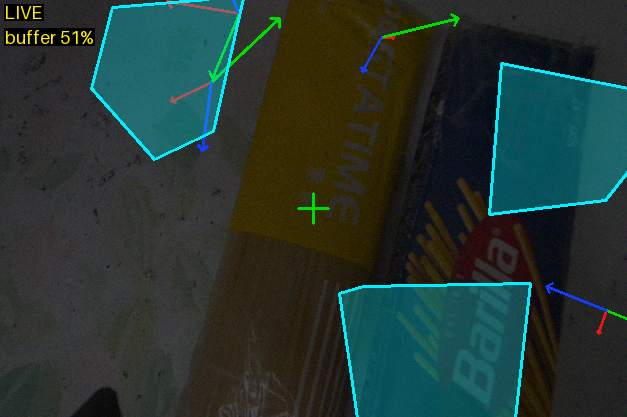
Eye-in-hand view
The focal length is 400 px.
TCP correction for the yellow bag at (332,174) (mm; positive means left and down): [-28, -1]
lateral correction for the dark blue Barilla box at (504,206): right
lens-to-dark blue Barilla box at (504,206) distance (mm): 174
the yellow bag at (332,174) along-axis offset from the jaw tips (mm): 114
